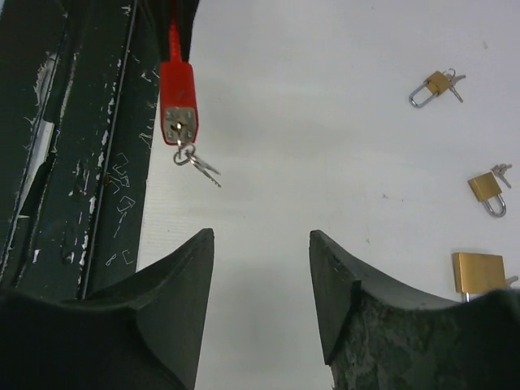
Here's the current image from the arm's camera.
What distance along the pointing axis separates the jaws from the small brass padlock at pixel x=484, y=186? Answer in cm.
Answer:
19.1 centimeters
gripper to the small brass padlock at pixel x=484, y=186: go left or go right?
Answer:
Right
